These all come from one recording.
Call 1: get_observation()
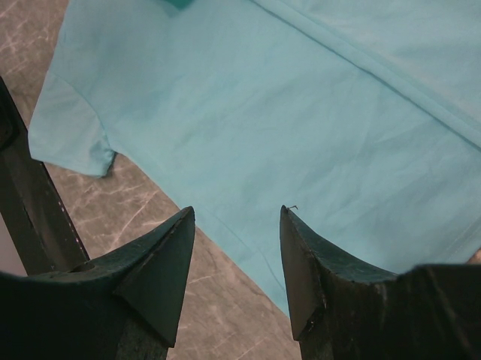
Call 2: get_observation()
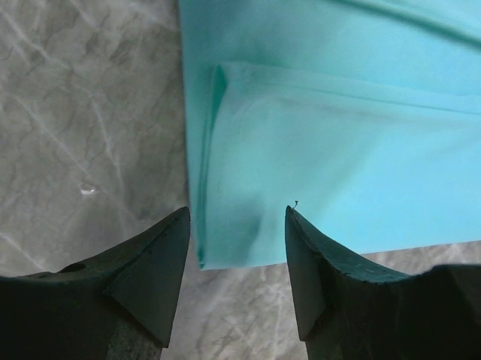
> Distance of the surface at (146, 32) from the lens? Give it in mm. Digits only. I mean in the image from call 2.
131
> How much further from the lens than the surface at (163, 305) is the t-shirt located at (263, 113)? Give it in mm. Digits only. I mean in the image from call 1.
216
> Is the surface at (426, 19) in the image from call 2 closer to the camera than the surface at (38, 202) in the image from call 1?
Yes
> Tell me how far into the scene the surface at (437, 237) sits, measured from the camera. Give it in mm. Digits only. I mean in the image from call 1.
249
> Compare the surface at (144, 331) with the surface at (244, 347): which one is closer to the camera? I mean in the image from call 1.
surface at (144, 331)
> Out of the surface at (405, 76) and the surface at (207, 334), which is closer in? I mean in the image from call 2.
surface at (405, 76)
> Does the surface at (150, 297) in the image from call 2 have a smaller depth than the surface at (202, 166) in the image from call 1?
Yes
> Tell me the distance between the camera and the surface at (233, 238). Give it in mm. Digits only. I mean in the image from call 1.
320
